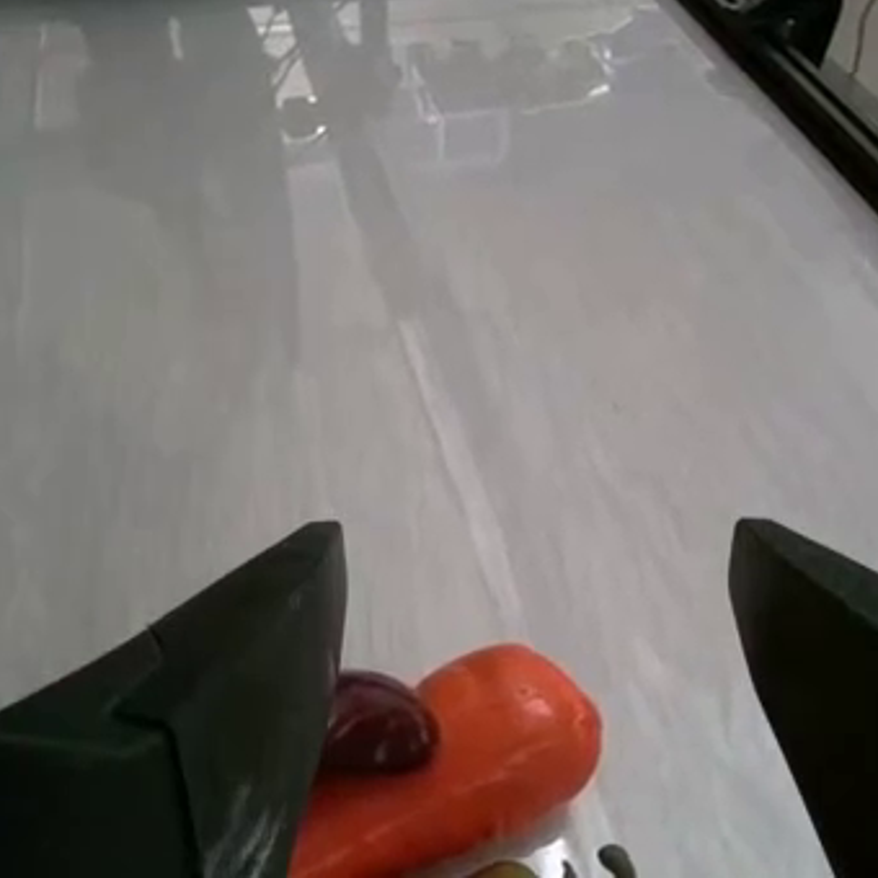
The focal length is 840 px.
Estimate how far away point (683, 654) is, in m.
0.248
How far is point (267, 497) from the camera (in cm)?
28.0
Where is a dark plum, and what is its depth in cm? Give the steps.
Location: (378, 719)
Edge pixels: (375, 774), (391, 677)
Apparent size = sqrt((391 - 375)^2 + (774 - 677)^2) = 98 px
Real size ≈ 2.1 cm
Depth = focal length * real size / apparent size = 840 * 2.1 / 98 = 18.0 cm
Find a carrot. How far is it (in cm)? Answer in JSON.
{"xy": [466, 739], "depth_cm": 19.4}
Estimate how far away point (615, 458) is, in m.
0.297
